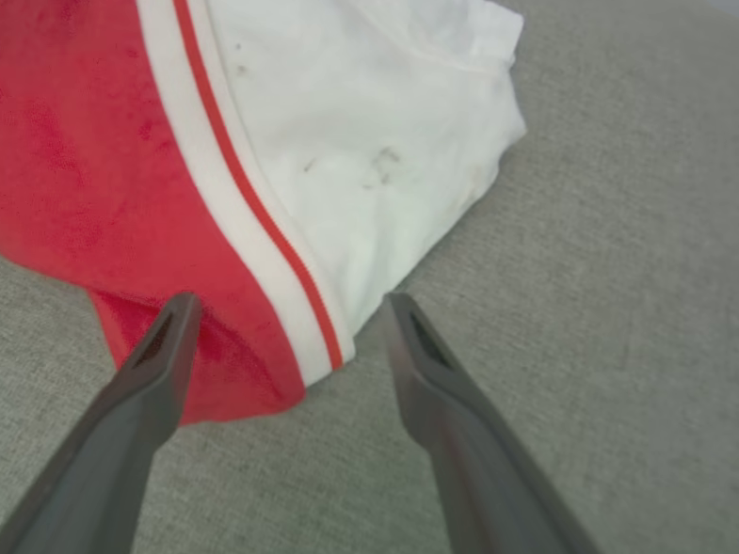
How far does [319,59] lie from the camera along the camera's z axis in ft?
0.39

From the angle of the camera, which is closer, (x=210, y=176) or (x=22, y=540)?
(x=22, y=540)

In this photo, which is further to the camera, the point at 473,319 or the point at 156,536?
the point at 473,319

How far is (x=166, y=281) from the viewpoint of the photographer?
110 millimetres

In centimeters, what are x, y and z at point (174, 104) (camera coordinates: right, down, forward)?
(-4.9, -4.4, 11.0)

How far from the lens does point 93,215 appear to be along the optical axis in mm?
112

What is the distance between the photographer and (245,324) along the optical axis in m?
0.11

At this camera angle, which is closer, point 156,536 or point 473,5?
point 156,536

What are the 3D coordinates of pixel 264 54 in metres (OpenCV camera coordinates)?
(-0.027, -0.058, 0.116)

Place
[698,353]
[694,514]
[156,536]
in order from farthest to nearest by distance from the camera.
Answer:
[698,353]
[694,514]
[156,536]

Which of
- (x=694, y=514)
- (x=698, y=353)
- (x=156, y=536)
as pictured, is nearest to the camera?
(x=156, y=536)

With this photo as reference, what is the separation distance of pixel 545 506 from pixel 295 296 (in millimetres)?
68

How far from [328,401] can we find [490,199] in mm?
92

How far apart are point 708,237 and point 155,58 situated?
0.20 metres

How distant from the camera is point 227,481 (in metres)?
0.12

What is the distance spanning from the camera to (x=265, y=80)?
4.60 inches

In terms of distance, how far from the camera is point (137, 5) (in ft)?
0.34

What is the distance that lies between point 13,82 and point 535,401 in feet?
0.59

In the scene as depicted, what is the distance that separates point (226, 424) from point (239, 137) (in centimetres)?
7.9

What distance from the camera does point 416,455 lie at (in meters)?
0.14

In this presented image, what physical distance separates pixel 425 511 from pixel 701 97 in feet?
0.72

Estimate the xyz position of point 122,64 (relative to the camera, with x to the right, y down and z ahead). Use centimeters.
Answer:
(-6.3, -5.5, 10.8)

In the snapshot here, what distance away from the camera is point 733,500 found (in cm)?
15.7
